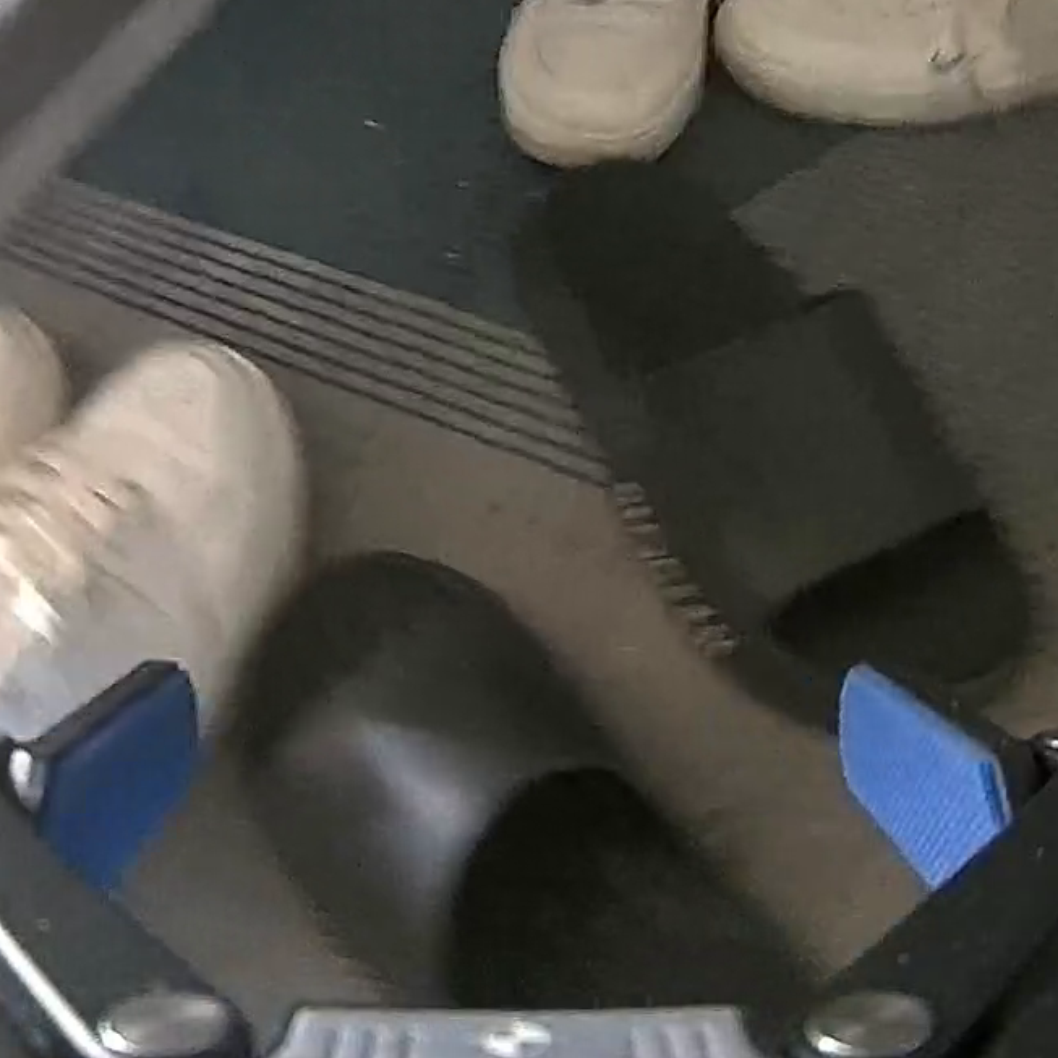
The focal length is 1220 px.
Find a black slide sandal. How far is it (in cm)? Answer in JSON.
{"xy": [810, 503], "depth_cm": 41.0}
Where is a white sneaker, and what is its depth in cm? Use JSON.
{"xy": [603, 57], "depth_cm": 54.3}
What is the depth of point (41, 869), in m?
0.074
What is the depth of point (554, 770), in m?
0.350
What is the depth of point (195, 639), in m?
0.390
